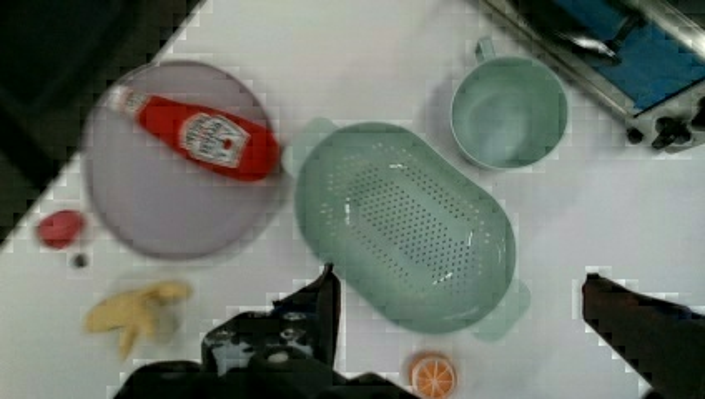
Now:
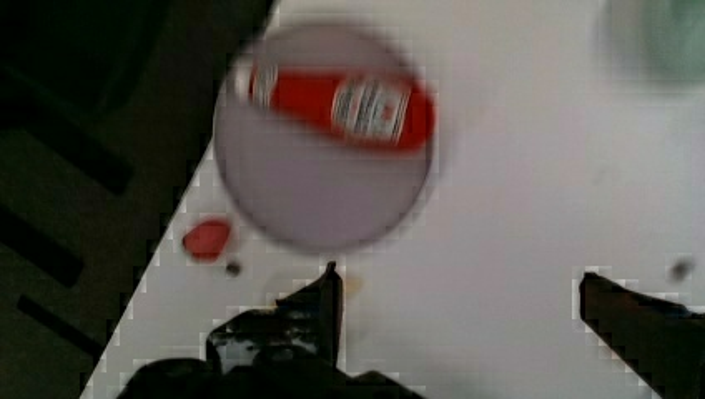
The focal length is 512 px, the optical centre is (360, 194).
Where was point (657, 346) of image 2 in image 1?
on the gripper
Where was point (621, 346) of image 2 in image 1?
on the gripper
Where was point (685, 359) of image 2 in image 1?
on the gripper
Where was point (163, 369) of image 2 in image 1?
on the gripper
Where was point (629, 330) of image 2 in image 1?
on the gripper
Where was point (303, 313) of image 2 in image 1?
on the gripper
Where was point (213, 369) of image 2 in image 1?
on the gripper
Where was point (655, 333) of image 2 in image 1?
on the gripper
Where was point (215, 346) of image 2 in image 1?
on the gripper
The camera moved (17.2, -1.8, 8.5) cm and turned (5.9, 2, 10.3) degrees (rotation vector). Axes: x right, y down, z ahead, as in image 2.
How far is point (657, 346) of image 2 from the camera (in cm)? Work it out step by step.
In image 1: it moves with the camera, so can't triangulate
Estimated depth: about 13.0 cm
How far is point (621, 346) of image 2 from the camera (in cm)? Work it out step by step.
In image 1: it moves with the camera, so can't triangulate
Estimated depth: about 14.9 cm
